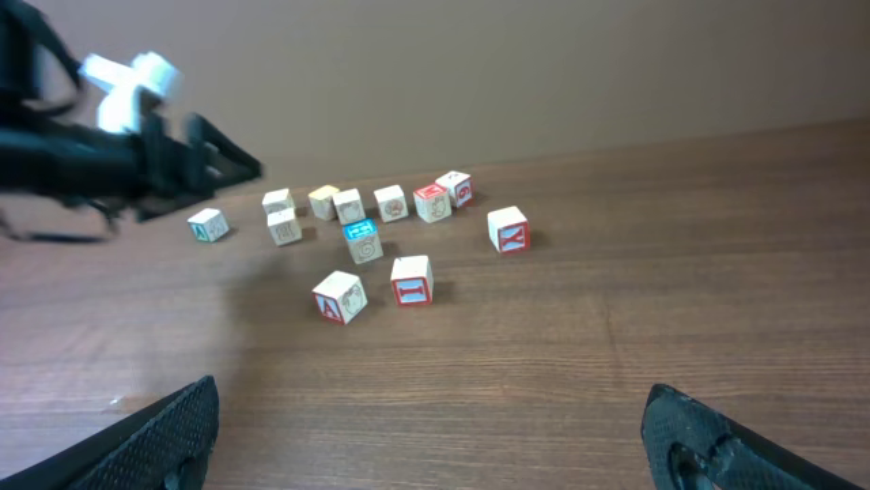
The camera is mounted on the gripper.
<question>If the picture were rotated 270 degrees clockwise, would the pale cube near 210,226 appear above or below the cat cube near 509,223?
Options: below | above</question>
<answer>below</answer>
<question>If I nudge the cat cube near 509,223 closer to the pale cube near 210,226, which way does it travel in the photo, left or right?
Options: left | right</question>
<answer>left</answer>
